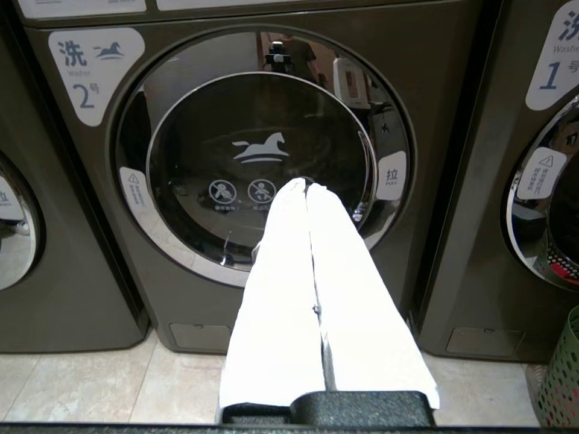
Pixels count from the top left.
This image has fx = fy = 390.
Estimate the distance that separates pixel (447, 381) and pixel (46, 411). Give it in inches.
40.7 in.
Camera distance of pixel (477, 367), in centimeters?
104.5 cm.
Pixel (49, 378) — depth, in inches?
41.7 in.
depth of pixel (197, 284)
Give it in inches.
35.2 in.
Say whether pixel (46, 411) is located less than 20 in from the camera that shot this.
Nope.
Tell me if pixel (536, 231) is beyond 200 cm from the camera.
Nope.
